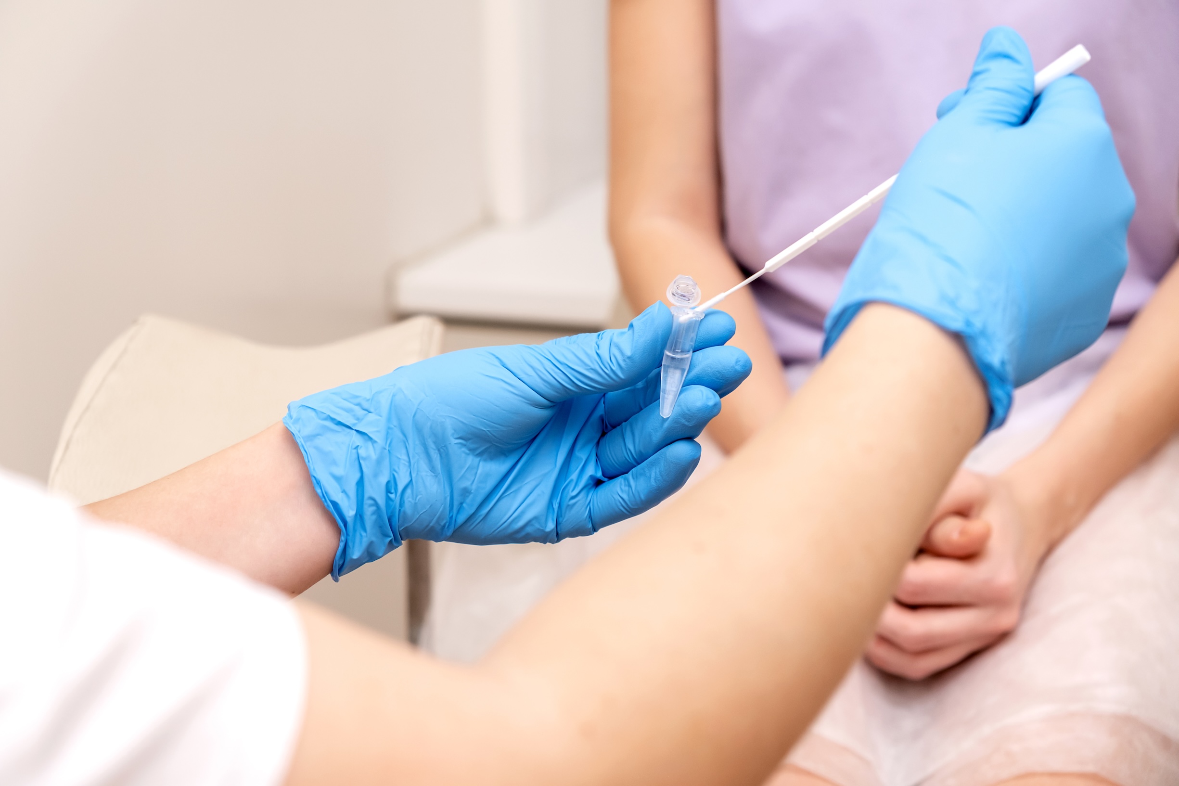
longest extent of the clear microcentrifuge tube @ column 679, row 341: 1.9 in
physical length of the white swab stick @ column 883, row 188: 6.2 in
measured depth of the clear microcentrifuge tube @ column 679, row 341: 17.3 in
